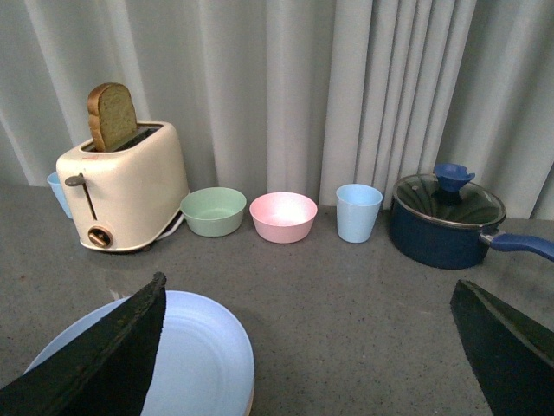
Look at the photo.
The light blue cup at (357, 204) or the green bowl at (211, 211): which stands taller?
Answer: the light blue cup
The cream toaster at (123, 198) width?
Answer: approx. 20.5cm
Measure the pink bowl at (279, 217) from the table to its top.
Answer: approx. 4.2cm
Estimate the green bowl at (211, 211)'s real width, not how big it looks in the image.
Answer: approx. 10.9cm
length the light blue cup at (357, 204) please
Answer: approx. 10.1cm
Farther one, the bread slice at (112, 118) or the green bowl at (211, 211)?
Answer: the green bowl
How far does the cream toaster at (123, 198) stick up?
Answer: approx. 15.9cm
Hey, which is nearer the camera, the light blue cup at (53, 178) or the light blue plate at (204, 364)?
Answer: the light blue plate
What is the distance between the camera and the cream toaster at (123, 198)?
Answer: approx. 49.0cm
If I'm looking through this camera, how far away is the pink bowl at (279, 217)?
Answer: approx. 63.5cm
